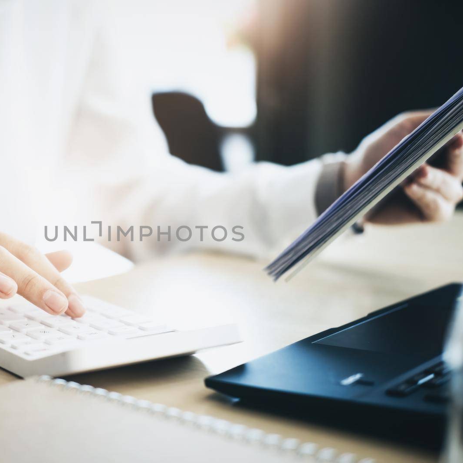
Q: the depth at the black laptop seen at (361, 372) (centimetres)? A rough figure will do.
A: Around 47 cm.
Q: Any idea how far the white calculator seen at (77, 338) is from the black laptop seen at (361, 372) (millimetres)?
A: Best guess: 168 mm.
